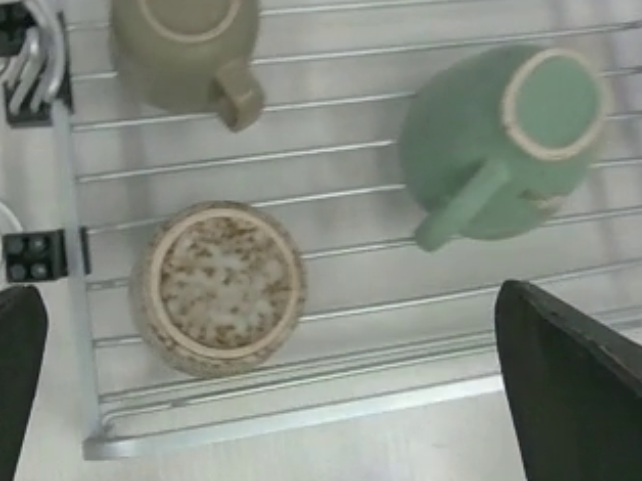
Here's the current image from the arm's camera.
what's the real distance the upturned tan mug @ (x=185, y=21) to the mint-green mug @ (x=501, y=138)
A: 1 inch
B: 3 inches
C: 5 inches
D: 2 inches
C: 5 inches
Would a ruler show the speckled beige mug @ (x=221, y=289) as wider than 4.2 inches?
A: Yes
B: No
B: No
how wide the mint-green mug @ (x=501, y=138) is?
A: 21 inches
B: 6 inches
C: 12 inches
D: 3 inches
D: 3 inches
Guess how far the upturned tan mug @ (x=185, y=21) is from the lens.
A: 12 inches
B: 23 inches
A: 12 inches
